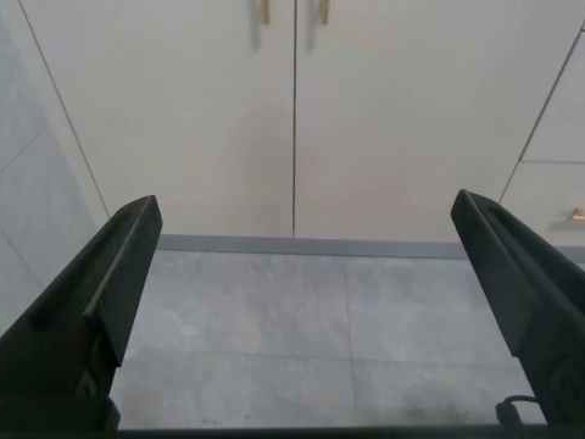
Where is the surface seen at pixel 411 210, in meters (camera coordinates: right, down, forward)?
(0.232, -0.018, 0.779)

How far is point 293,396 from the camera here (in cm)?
70.3

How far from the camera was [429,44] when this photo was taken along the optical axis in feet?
1.83

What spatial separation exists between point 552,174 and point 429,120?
0.894 feet

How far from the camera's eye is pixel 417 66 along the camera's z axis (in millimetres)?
579

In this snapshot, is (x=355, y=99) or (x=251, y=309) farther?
(x=251, y=309)

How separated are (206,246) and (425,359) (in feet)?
1.74

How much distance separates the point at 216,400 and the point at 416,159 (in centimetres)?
55.4

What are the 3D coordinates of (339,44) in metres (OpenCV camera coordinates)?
(0.066, -0.246, 0.557)

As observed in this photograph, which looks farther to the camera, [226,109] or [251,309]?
[251,309]

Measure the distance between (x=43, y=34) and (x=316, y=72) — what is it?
39.4cm

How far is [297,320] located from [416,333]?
240 mm

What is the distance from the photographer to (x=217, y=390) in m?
0.70

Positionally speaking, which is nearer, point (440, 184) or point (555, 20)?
point (555, 20)

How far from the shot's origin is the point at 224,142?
0.67m

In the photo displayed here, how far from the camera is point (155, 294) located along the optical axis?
84.1cm

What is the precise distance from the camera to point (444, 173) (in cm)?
71.6

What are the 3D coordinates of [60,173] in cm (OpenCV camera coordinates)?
(-40.7, -8.0, 67.2)

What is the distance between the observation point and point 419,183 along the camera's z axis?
0.73 m

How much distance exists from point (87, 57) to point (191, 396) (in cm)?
58.4

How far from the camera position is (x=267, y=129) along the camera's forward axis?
0.65 metres
